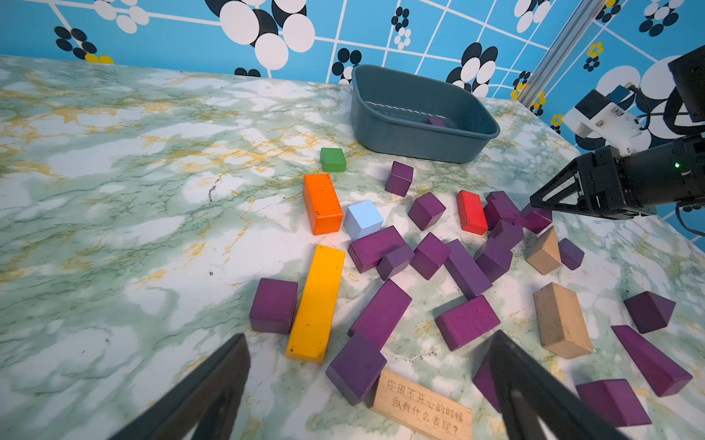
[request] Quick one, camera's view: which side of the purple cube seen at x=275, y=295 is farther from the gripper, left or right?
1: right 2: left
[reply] 2
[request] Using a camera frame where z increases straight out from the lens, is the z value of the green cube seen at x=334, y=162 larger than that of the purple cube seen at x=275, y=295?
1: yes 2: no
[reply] 1
